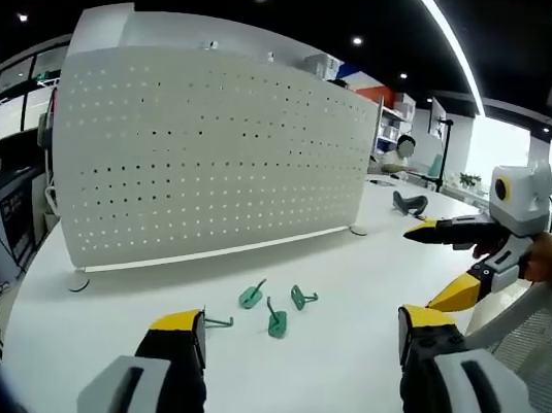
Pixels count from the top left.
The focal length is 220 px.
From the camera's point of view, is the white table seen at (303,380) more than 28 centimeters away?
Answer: No.
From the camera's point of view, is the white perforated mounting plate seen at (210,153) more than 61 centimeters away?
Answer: No.
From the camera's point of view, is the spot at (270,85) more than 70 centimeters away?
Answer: No.
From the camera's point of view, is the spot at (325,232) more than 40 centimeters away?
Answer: Yes.
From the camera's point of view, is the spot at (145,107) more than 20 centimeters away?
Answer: Yes.
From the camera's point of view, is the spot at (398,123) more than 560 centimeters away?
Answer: No.
